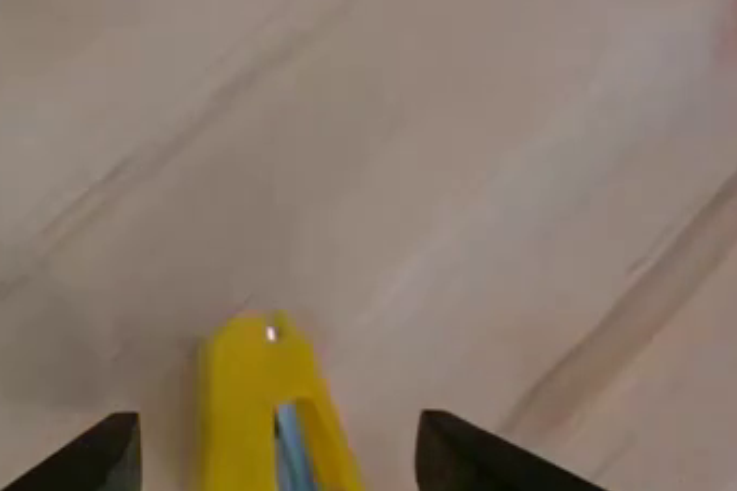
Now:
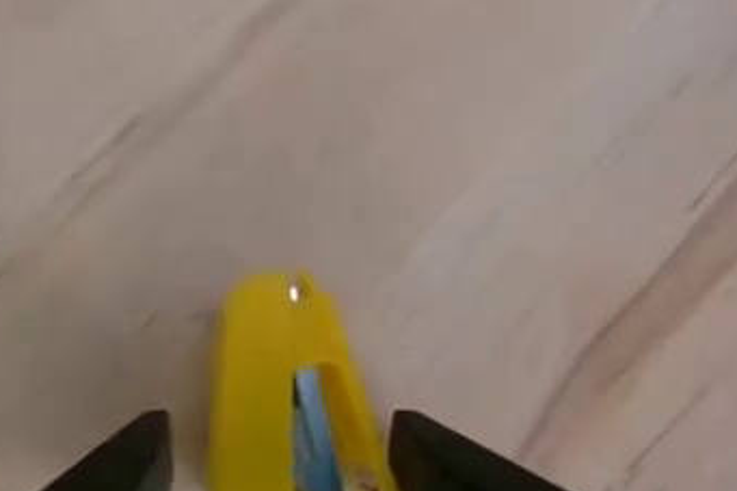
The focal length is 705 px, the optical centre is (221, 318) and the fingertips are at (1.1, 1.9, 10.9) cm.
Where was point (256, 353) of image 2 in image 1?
[238, 388]
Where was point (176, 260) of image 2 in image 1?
[161, 290]
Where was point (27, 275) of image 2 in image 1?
[21, 294]
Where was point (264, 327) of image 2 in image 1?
[246, 364]
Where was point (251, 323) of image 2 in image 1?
[234, 360]
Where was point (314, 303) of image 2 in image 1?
[290, 344]
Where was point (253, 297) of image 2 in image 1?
[235, 337]
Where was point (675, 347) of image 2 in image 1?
[609, 397]
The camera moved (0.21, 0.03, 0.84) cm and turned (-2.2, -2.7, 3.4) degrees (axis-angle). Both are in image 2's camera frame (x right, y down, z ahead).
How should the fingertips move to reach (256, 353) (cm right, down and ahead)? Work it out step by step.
Same point in image 1: (238, 388)
Lens distortion: small, but there's too little parallax to triangulate reliably
Depth ≈ 9.6 cm
Right of the camera = (x - centre x) · depth / focal length = (256 - 221) · 9.6 / 705 = 0.5 cm
Down from the camera = (y - centre y) · depth / focal length = (353 - 318) · 9.6 / 705 = 0.5 cm
From the fingertips = (right, down, depth) - fingertips = (0.5, 0.5, 9.6) - (1.1, 1.9, 10.9) = (-0.6, -1.4, -1.3) cm
Between the fingers? maybe
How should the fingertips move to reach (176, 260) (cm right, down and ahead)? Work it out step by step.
Same point in image 1: (161, 290)
Lens distortion: small
Without the rotation = (161, 290) rotated by (2.2, 2.7, -3.4) degrees = (192, 266)
Shift in x = 192 - 176 = 16 px
Pixels from centre = 192 - 221 = -29 px
Depth = (focal length · move right - pixels from centre · move ahead) / shift = (705 · 0.21 - (-29) · 0.84) / 16 = (148.05 - (-24.36)) / 16 = 172.41 / 16 = 10.8 cm
Right of the camera = (x - centre x) · depth / focal length = (176 - 221) · 10.8 / 705 = -0.7 cm
Down from the camera = (y - centre y) · depth / focal length = (260 - 318) · 10.8 / 705 = -0.9 cm
From the fingertips = (right, down, depth) - fingertips = (-0.7, -0.9, 10.8) - (1.1, 1.9, 10.9) = (-1.8, -2.8, -0.1) cm
Between the fingers? no
